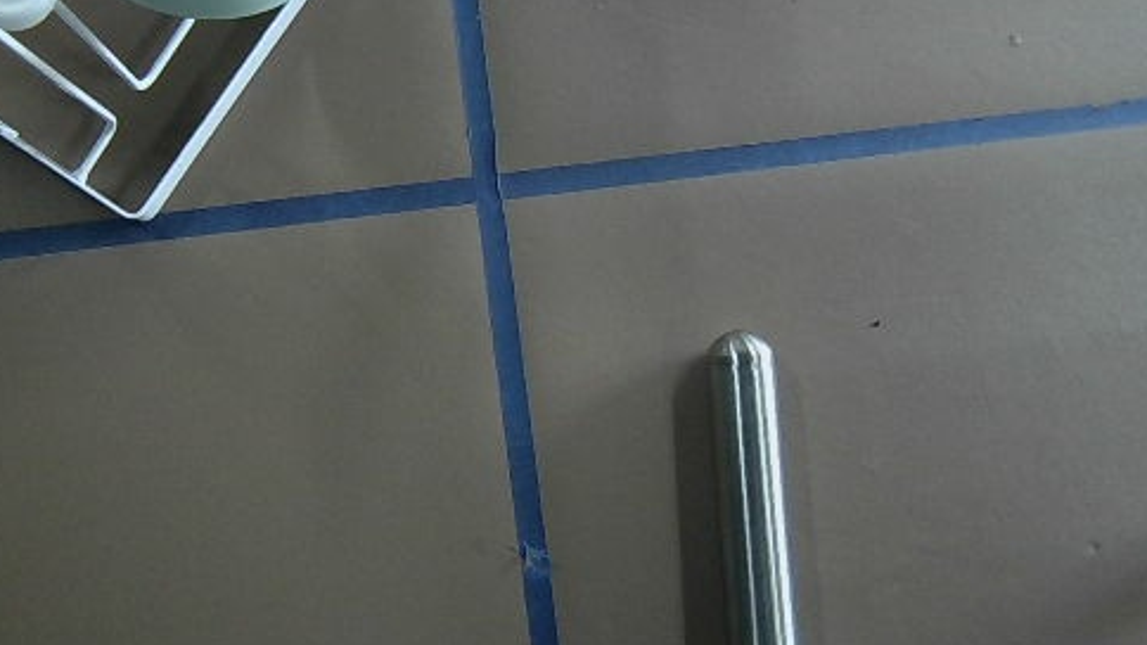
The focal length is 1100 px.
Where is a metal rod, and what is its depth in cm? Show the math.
Pixel: (754, 520)
Opposite edges: (727, 572), (790, 567)
Size in the image = sqrt((790 - 727)**2 + (572 - 567)**2) = 63 px
Actual size ~ 2.2 cm
Depth = focal length * actual size / size in the image = 1100 * 2.2 / 63 = 38.4 cm
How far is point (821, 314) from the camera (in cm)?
40.5
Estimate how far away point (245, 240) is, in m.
0.39
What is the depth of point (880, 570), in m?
0.40
